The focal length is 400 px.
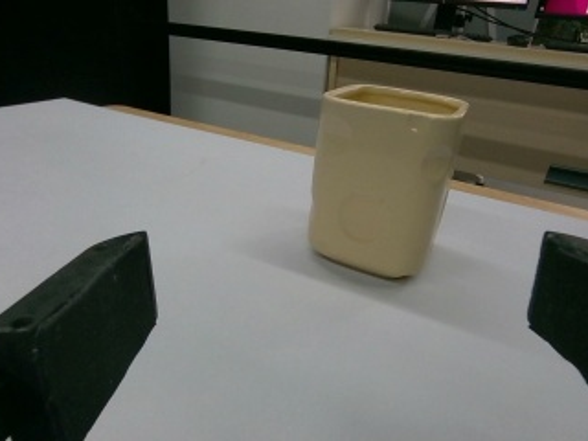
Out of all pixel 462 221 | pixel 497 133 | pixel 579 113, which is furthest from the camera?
pixel 497 133

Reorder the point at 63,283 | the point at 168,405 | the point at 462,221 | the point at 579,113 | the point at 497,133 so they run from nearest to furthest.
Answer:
the point at 63,283 < the point at 168,405 < the point at 462,221 < the point at 579,113 < the point at 497,133

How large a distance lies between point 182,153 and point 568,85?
3.061 feet

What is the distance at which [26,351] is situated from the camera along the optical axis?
58mm

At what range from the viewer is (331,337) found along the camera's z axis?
210mm

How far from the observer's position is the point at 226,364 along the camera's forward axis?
18.9cm

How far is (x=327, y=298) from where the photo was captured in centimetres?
23.9

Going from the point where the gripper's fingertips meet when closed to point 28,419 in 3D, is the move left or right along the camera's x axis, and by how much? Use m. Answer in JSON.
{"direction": "left", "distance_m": 0.052}

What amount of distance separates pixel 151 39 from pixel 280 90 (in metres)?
0.51

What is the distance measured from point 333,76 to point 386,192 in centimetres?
136.1

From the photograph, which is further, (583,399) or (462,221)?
(462,221)

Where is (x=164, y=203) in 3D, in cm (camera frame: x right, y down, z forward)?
(-10.9, -1.5, 34.0)

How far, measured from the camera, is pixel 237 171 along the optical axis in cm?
41.8

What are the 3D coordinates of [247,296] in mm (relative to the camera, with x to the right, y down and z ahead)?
(-27, 45, 235)

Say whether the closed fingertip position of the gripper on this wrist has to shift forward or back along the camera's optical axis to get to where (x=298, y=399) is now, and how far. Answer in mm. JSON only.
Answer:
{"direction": "forward", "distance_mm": 62}

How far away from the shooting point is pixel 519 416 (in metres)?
0.17

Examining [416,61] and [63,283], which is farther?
[416,61]

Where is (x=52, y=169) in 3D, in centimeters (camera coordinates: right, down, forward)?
(-23.1, -4.8, 38.7)

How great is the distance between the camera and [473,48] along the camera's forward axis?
1.10m

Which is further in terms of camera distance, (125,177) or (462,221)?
(125,177)

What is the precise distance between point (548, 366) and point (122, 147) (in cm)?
44.8

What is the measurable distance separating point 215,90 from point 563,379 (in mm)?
1750

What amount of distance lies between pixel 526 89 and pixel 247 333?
1.34m

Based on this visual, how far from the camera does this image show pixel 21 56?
1.14 metres

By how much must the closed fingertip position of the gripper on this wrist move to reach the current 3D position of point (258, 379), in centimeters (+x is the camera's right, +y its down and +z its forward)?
(-2.8, 6.6, 7.0)

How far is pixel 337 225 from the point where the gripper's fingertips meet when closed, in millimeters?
143

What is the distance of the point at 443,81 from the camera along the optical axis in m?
1.33
